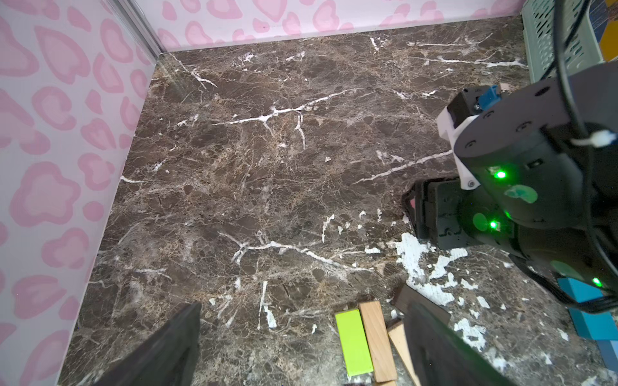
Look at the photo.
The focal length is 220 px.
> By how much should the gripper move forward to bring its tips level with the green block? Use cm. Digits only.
8.0
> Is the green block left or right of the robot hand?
right
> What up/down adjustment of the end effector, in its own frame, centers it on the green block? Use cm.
18.4 down
